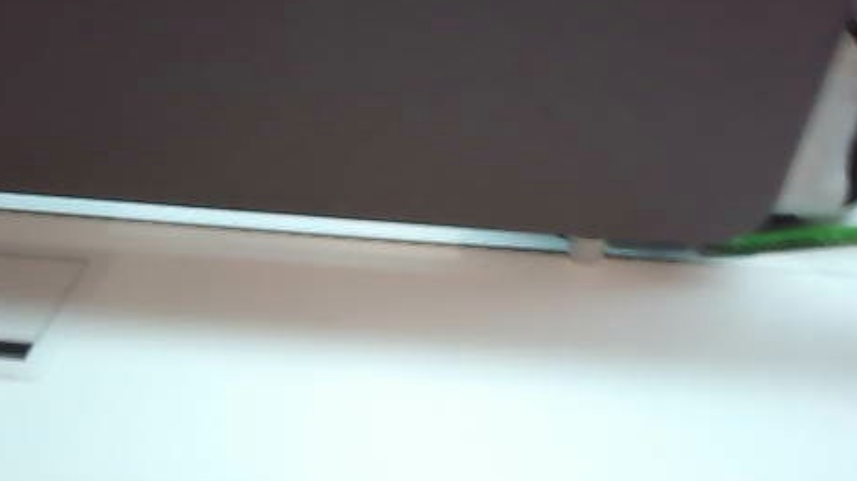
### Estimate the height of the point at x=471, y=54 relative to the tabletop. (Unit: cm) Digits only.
14.0

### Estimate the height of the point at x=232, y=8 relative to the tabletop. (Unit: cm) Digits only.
15.8

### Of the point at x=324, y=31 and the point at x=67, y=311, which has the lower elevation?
point at x=67, y=311

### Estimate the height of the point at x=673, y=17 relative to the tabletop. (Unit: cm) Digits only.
16.5

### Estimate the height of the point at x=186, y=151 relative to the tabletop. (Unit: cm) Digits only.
6.7

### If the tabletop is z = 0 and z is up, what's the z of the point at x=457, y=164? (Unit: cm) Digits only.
7.0

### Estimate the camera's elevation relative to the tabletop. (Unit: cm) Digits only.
33.0

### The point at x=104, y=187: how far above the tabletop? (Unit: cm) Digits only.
3.3

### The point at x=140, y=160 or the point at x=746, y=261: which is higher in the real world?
point at x=140, y=160

